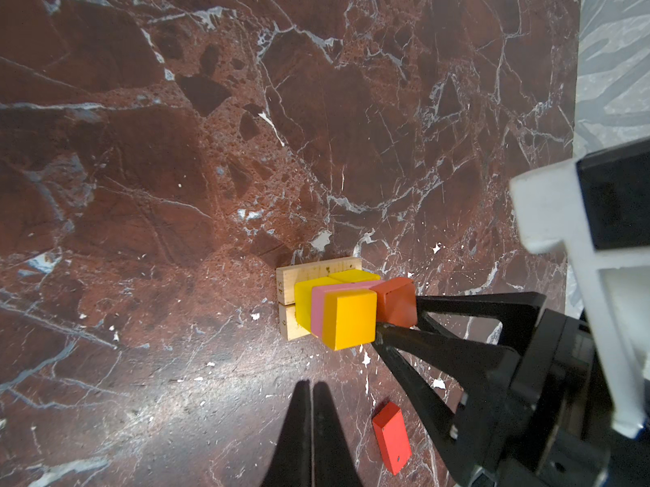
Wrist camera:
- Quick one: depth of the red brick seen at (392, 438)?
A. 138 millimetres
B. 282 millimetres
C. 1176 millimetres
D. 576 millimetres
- B
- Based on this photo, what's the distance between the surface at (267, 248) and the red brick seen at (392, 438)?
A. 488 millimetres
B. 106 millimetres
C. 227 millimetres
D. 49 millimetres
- C
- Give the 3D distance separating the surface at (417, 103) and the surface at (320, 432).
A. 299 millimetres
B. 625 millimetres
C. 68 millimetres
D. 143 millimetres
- A
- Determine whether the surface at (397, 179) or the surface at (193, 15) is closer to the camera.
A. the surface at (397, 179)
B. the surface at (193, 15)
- B
